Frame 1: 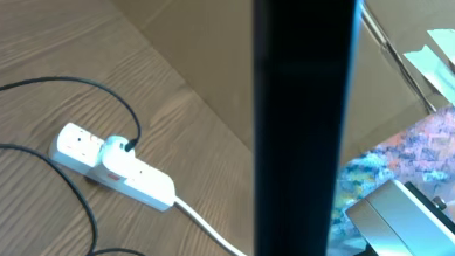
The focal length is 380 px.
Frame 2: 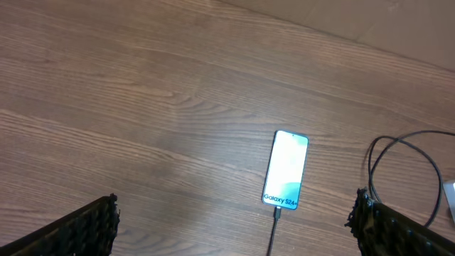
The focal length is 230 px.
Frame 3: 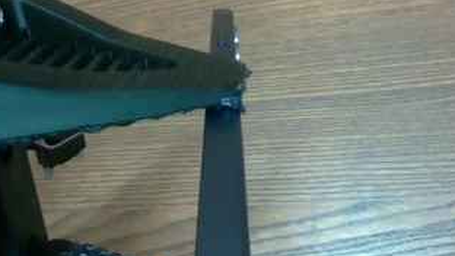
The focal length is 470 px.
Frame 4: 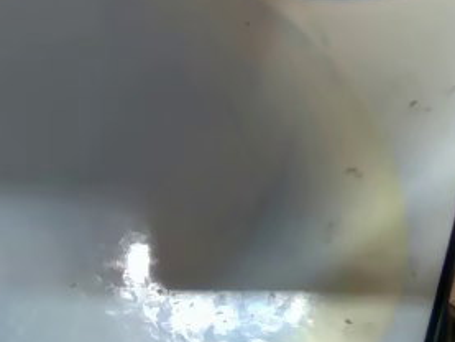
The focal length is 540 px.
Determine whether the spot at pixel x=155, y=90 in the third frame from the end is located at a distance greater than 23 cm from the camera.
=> Yes
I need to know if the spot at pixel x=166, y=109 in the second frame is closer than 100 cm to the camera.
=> Yes
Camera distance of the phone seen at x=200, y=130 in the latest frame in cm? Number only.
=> 7.1
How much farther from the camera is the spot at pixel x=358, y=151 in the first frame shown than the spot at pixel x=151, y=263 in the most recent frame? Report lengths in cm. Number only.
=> 91.6
